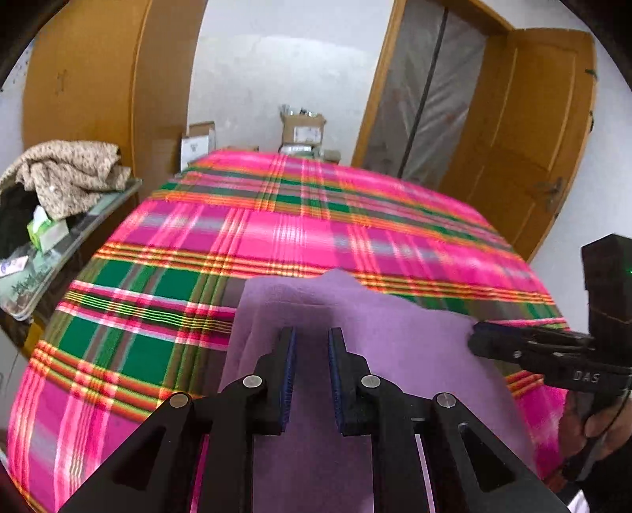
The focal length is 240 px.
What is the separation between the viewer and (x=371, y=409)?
0.226ft

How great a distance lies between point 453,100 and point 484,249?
1582 millimetres

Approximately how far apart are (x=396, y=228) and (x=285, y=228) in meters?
0.18

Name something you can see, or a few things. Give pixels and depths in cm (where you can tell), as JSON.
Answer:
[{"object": "purple cloth", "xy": [355, 336]}, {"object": "bed", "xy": [276, 220], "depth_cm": 30.2}]

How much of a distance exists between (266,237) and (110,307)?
183mm

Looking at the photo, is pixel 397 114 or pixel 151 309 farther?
pixel 397 114

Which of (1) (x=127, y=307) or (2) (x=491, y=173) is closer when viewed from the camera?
(1) (x=127, y=307)

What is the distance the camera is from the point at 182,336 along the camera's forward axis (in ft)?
0.52

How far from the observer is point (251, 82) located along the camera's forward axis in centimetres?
93.6

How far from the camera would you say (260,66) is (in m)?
0.88

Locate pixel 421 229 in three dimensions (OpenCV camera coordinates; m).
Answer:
(0.182, -0.071, 0.383)

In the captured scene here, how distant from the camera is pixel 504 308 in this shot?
0.27 metres

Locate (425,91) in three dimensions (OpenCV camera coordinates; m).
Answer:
(0.755, -1.225, 1.196)

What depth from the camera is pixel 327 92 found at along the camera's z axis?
3.326 ft

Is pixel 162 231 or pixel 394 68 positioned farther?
pixel 394 68

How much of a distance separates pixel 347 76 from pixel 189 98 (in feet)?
2.75

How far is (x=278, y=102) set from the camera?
103.1 cm

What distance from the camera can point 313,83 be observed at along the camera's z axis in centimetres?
97.3
